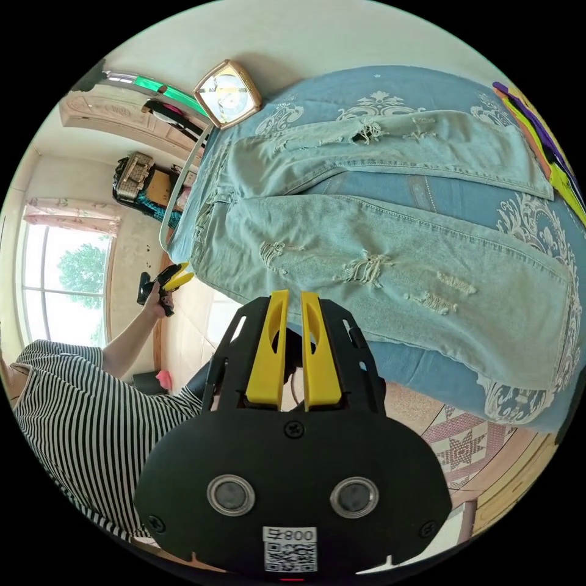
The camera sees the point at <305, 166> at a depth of 32.4 centimeters.
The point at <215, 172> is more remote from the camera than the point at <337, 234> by 34.5 centimeters.
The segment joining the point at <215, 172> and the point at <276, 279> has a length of 72.7 centimeters.
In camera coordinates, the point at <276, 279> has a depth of 35.2 centimeters.
